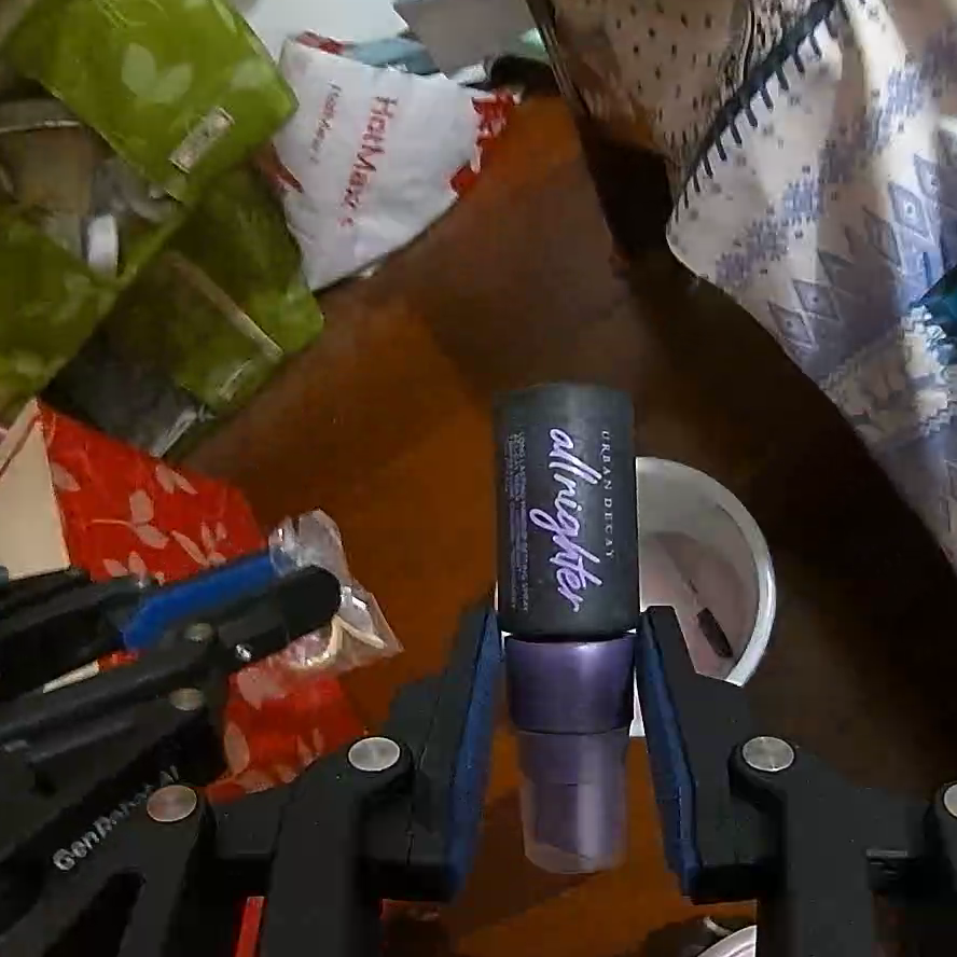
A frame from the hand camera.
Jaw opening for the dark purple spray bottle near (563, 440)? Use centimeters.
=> Approximately 2.2 cm
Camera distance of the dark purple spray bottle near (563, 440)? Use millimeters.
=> Approximately 112 mm
